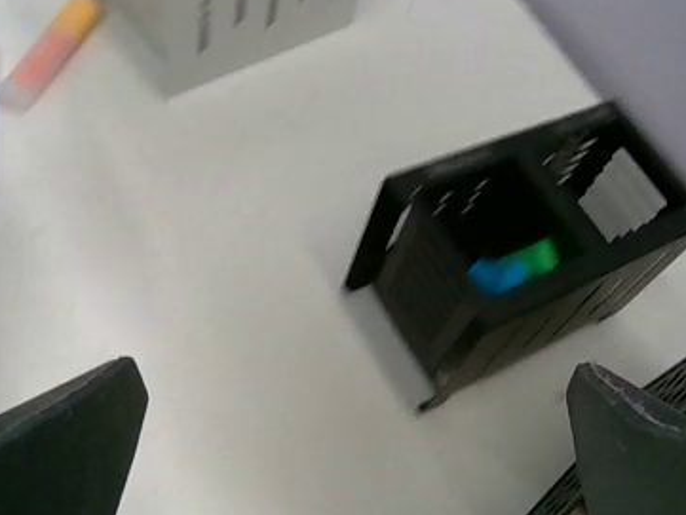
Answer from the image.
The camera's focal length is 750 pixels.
Q: Is pixel x=474, y=200 nearer than 30 inches to the camera or not?
A: yes
Q: depth of pixel x=458, y=407
A: ~19.1 inches
Q: Pixel x=143, y=57 or pixel x=552, y=284, which one's closer?
A: pixel x=552, y=284
Q: Depth ordering question: pixel x=56, y=381 in front of pixel x=502, y=107 relative to the camera?
A: yes
